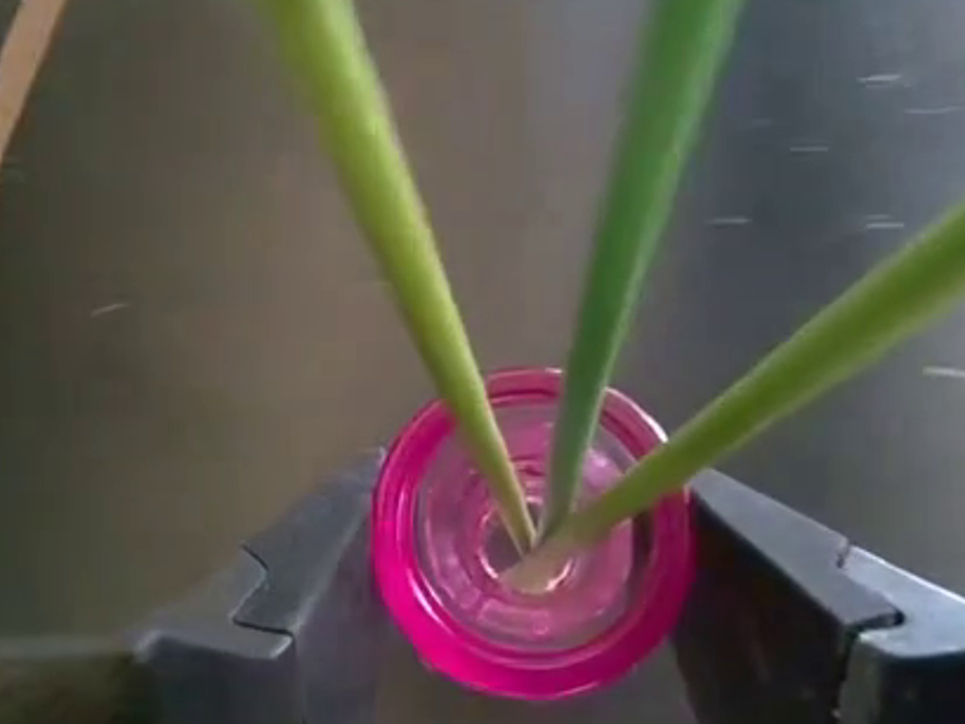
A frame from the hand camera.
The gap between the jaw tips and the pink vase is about 1.2 inches.
